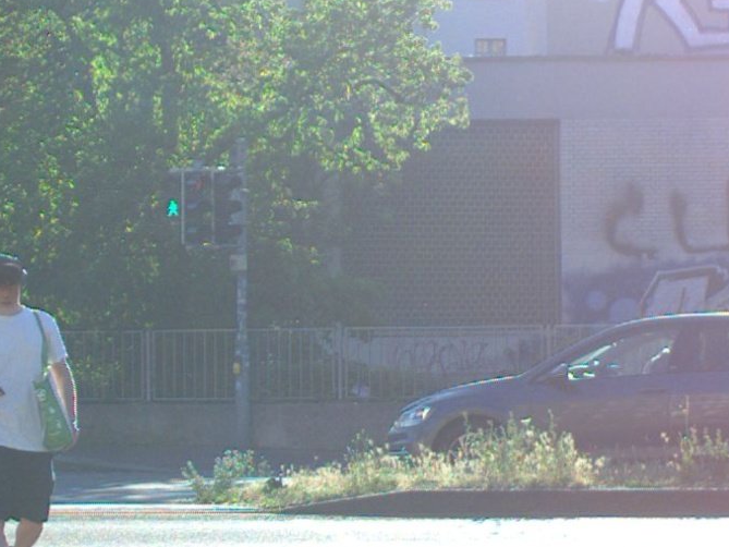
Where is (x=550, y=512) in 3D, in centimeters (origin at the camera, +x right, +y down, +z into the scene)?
(126, 161, 2525)

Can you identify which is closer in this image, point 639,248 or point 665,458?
point 665,458

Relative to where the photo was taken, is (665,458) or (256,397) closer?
(665,458)

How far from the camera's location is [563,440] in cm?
2881

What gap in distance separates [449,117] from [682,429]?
1786 cm

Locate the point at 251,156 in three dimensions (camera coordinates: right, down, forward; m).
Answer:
(-1.36, -1.40, 45.13)

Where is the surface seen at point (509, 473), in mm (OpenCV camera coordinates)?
(1023, 1407, 26391)

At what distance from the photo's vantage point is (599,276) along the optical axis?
172 ft

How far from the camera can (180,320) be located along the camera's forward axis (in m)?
44.3

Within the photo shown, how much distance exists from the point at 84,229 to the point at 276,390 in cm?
415

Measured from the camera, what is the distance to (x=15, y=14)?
44210 millimetres

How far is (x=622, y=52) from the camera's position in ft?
172

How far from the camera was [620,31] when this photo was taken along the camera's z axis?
2127 inches

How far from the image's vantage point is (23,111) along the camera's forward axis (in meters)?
43.7

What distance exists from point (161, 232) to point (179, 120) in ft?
9.03

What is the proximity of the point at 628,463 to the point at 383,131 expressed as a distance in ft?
78.1

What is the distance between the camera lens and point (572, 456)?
26.2 meters

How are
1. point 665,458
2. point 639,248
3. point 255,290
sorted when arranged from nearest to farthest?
point 665,458 < point 255,290 < point 639,248

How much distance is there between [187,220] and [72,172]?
7.69ft

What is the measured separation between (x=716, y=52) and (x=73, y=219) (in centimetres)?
1219

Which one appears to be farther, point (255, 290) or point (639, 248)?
point (639, 248)

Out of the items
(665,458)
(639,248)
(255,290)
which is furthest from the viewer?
(639,248)

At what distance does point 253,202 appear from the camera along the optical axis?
41607 millimetres
